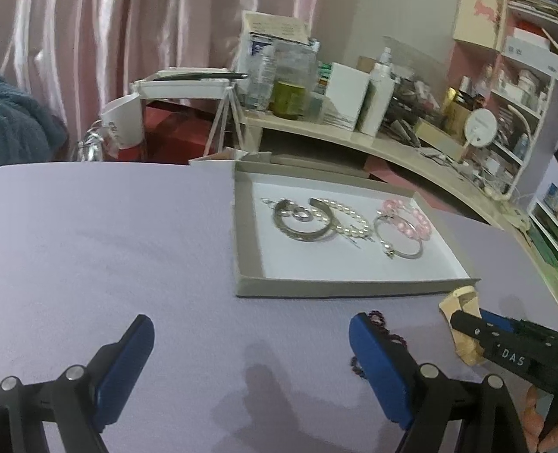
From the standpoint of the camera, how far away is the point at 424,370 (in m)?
0.068

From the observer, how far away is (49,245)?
0.189m

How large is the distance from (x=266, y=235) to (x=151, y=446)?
0.703 ft

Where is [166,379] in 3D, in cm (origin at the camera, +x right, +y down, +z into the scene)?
(-7.0, 9.7, 13.8)

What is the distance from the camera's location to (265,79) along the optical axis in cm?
58.8

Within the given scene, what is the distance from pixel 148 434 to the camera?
10.6cm

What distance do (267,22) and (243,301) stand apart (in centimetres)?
77.8

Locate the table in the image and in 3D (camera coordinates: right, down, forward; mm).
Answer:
(80, 247), at (-187, 16, 200)

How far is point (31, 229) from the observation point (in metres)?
0.195

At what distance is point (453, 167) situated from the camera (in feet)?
2.684

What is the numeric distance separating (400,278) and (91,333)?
0.295 meters

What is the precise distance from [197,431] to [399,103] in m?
1.095

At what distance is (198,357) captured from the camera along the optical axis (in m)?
0.156

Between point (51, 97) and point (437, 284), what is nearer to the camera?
point (437, 284)

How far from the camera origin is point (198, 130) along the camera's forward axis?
2.115ft

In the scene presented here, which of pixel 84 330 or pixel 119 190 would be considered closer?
pixel 84 330

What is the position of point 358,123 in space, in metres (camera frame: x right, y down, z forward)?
(0.254, -0.324, 0.766)
